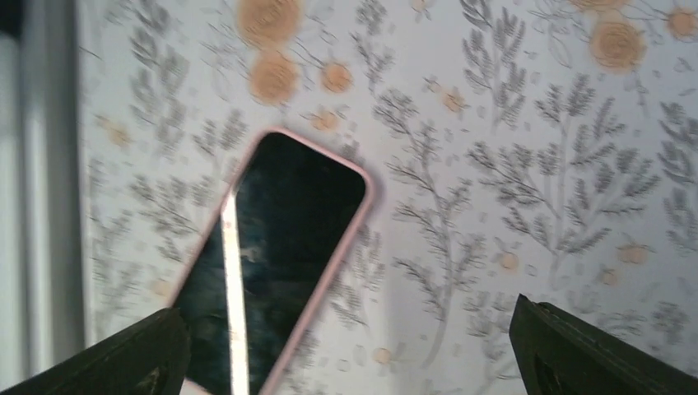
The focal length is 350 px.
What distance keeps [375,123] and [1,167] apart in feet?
0.76

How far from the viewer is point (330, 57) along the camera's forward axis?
21.2 cm

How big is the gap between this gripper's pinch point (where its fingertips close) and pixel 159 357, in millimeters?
49

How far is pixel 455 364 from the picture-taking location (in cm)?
19.8

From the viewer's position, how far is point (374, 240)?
8.05 inches

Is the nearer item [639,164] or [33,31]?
[639,164]

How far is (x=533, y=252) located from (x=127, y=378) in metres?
0.20

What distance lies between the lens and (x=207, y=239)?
20.7 centimetres

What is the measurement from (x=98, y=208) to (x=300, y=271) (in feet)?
0.43

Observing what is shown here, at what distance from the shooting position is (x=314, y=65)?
0.21 m

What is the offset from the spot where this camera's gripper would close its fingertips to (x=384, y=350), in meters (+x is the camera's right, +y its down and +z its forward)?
(0.018, 0.051, 0.106)

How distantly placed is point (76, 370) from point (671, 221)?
26.4 cm

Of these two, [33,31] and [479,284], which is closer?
[479,284]

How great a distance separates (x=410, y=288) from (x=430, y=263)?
18 mm

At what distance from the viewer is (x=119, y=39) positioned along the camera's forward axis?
0.724 ft

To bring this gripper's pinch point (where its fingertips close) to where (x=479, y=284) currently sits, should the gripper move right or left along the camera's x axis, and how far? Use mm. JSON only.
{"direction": "right", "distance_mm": 71}

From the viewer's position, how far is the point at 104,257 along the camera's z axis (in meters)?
0.21

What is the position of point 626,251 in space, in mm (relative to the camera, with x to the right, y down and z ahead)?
(154, 28, 195)

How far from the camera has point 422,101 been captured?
8.14 inches

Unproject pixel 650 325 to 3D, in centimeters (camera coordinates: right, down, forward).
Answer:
(16.5, 6.9, 19.3)

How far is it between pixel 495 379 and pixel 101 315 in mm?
234

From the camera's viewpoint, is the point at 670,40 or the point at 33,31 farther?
the point at 33,31

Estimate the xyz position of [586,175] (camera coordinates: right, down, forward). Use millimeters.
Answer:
(134, -14, 199)

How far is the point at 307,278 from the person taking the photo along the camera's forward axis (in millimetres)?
202

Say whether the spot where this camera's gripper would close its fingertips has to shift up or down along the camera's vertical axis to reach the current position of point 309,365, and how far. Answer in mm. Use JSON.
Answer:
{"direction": "down", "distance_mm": 61}
